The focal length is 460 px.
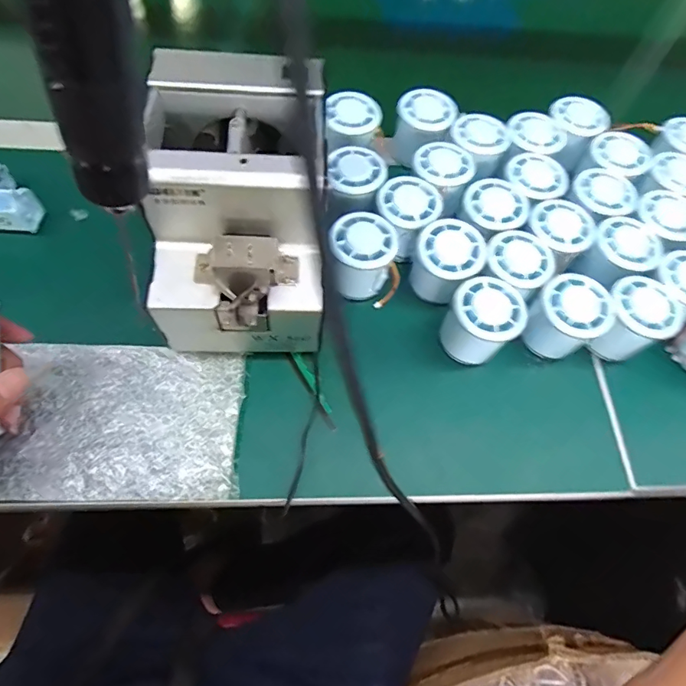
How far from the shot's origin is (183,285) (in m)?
0.322

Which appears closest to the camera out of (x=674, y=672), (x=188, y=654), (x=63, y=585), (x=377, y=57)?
(x=674, y=672)

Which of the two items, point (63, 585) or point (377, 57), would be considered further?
point (377, 57)

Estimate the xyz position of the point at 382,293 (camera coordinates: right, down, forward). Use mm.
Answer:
(36, -46, 426)

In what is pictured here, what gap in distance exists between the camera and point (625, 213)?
425 millimetres

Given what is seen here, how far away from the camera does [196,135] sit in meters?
0.354

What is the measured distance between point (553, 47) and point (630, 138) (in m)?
0.479

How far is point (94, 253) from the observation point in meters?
0.494

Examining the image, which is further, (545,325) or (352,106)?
(352,106)

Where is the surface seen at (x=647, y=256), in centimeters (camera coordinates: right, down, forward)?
(26.7, -7.6, 40.5)

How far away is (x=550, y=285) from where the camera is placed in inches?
15.05

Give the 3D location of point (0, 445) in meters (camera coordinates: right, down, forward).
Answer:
(-0.251, 0.075, 0.338)

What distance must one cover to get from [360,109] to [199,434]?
345 mm

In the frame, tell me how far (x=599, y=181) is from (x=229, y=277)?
1.177 ft

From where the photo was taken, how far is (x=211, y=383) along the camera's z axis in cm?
37.8

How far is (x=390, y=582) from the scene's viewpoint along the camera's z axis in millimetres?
572

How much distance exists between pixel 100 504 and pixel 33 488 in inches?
1.91

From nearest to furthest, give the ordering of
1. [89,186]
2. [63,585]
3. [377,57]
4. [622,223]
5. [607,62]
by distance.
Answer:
1. [89,186]
2. [622,223]
3. [63,585]
4. [377,57]
5. [607,62]

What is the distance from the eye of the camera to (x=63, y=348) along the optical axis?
380 millimetres

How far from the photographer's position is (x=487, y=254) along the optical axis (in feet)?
1.279

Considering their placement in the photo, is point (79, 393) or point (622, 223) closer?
point (79, 393)

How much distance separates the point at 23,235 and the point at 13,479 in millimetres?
236

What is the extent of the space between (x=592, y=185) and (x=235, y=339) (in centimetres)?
35.9
